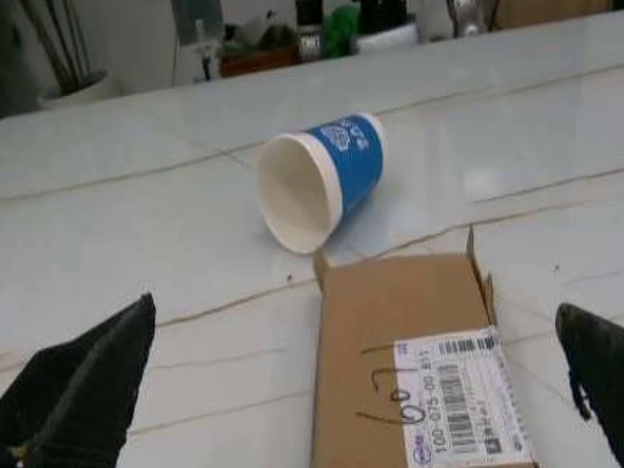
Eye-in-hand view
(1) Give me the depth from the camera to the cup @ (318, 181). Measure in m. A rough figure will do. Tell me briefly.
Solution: The cup @ (318, 181) lies at roughly 0.40 meters from the camera.
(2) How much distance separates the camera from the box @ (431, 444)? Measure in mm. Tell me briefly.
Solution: The box @ (431, 444) appears at a camera distance of 213 millimeters.
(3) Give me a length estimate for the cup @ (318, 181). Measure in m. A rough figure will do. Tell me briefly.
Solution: Physically, the cup @ (318, 181) is about 0.12 meters in length.
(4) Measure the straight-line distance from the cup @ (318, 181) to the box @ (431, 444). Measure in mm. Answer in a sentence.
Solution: The distance of the cup @ (318, 181) from the box @ (431, 444) is about 230 millimeters.
